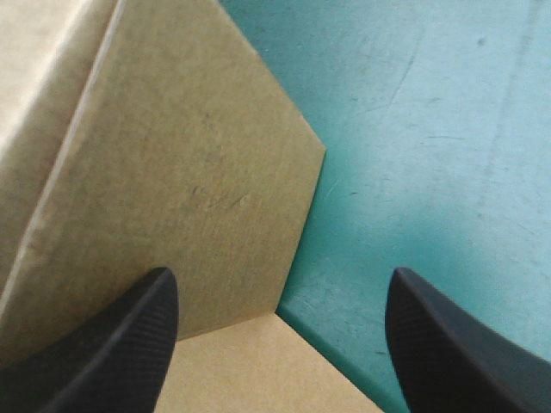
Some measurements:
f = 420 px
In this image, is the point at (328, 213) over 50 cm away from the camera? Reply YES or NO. NO.
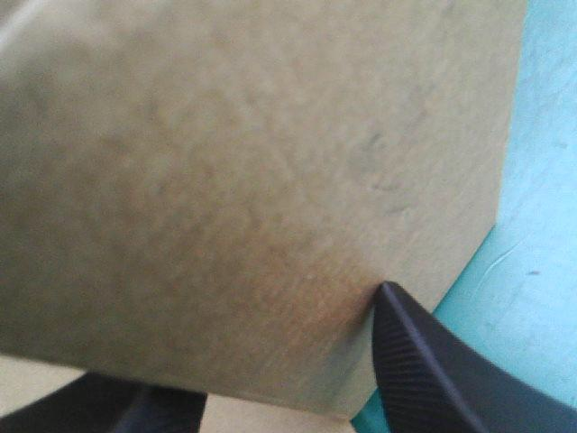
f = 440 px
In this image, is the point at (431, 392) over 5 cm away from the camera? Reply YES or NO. YES.
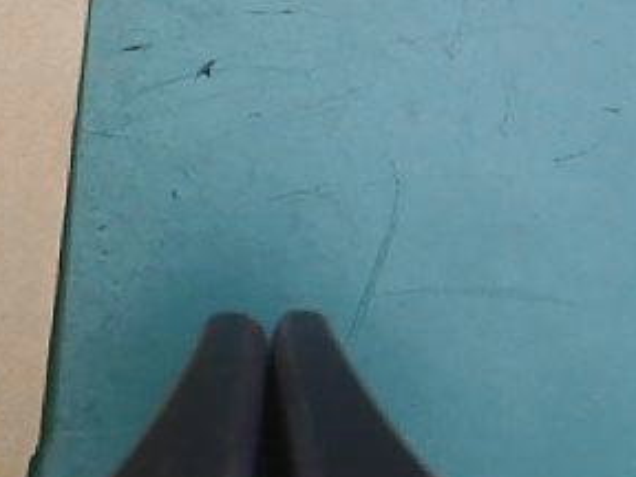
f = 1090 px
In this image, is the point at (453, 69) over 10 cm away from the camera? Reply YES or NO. YES.
